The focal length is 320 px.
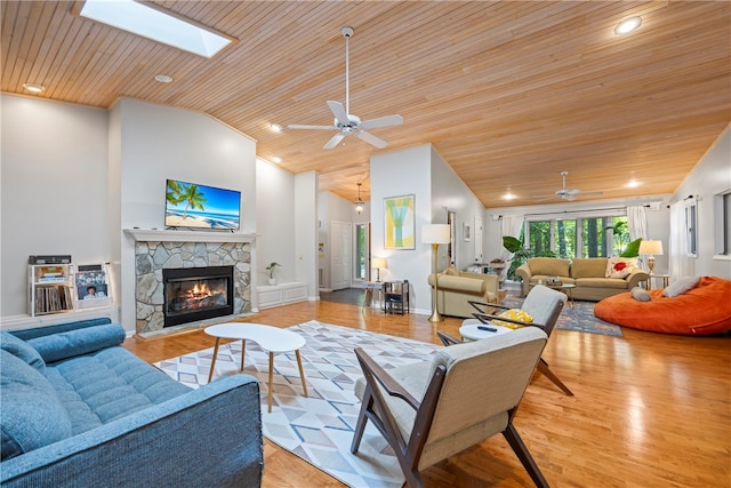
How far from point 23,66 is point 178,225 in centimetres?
237

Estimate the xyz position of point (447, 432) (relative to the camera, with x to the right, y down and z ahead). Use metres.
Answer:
(0.36, 0.83, 1.42)

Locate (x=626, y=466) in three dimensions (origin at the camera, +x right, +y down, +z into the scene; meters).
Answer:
(1.46, 1.24, 1.79)

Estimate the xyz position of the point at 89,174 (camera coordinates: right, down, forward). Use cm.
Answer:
(-403, -102, 468)

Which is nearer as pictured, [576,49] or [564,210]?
[576,49]

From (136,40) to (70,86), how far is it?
1.64 m

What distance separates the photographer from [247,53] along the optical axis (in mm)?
3584

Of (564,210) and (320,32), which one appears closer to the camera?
(320,32)

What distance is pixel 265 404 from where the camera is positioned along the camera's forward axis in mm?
2486

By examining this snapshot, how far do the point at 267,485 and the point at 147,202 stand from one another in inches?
175

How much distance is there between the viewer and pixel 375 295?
21.3ft

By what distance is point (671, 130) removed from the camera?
501 centimetres

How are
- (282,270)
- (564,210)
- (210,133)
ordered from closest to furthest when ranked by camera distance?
(210,133), (282,270), (564,210)

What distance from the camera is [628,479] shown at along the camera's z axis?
1692mm

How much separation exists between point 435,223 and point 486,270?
12.2ft

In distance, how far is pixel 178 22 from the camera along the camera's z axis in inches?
133

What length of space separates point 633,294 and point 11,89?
30.3 feet

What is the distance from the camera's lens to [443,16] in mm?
3035

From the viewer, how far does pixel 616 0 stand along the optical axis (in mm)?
2816

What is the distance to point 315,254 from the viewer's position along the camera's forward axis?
7230 mm

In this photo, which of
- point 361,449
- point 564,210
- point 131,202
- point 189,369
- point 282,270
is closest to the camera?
point 361,449

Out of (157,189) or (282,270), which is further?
(282,270)

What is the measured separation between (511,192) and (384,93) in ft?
18.1
